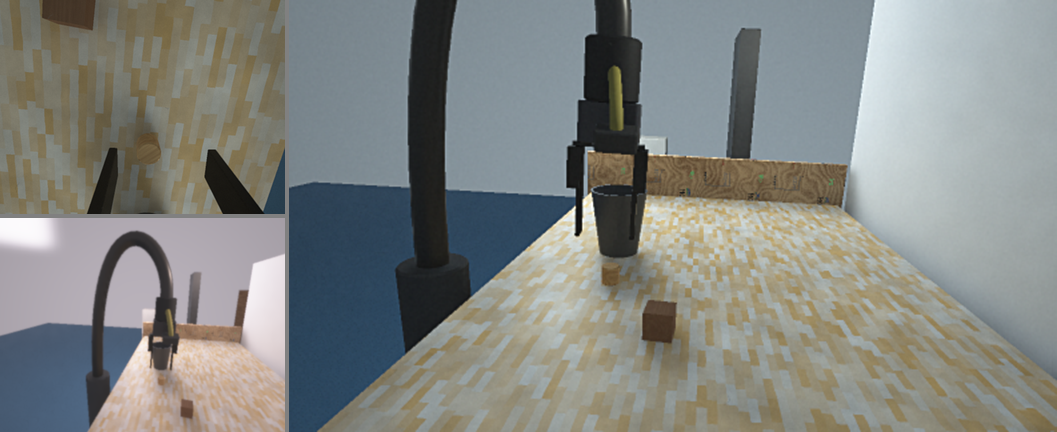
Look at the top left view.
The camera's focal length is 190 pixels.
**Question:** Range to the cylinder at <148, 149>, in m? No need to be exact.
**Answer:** 0.19

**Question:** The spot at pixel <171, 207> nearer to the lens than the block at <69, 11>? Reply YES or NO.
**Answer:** NO

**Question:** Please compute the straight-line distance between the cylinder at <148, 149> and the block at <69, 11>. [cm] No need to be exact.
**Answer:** 14

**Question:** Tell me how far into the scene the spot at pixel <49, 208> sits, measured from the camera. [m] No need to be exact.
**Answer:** 0.24

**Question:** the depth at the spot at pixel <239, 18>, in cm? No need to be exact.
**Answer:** 18

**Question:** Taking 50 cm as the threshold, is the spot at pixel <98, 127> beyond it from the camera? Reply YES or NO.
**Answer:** NO

